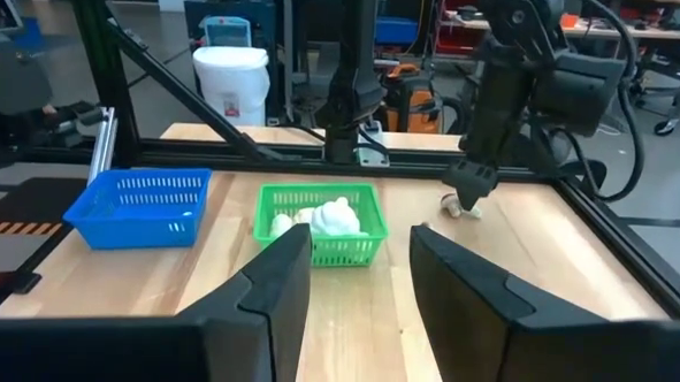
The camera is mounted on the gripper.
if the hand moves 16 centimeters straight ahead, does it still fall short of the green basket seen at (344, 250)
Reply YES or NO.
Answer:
YES.
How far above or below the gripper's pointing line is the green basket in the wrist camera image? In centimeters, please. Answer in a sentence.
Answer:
The TCP, moving up or down in the tool frame to center on the green basket, needs to go 17.6 centimeters down.
